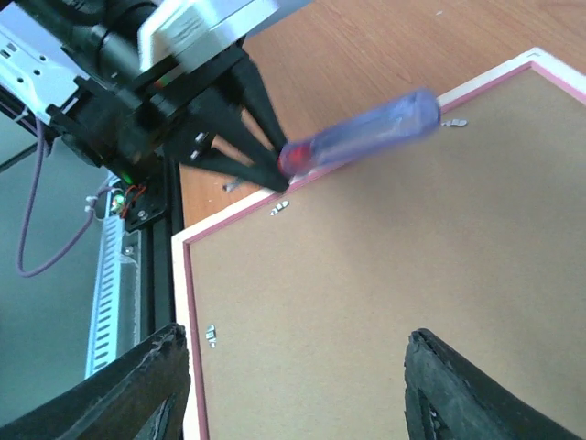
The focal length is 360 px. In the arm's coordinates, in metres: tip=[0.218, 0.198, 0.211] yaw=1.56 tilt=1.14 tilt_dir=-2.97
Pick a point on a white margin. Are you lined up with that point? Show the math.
White margin: pixel (536, 55)
Spot straight below the gripper: (404, 423)
Gap right in the picture ≈ 0.185 m
Gap up in the picture ≈ 0.309 m
Picture right, in the arm's axes = (cos(yaw), sin(yaw)) = (cos(1.56), sin(1.56)) = (0.011, 1.000)
Picture up, in the arm's axes = (-sin(yaw), cos(yaw)) = (-1.000, 0.011)
Move = gap right × picture right + gap up × picture up = 0.185 × (0.011, 1.000) + 0.309 × (-1.000, 0.011) = (-0.307, 0.188) m
Target = tip + move = (0.218, 0.198) + (-0.307, 0.188) = (-0.089, 0.386) m
Distance to move = √((-0.307)² + 0.188²) = 0.360 m
Lined up (within 0.02 m)? 0.360 ≥ 0.02, so no
